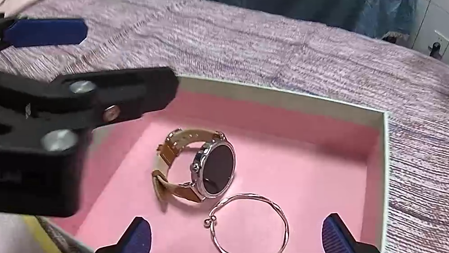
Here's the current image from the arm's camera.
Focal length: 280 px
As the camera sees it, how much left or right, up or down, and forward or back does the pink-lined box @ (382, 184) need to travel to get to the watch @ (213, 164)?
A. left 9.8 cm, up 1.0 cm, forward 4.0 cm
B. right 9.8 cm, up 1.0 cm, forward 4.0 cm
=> A
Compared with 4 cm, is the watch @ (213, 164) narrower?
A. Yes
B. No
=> B
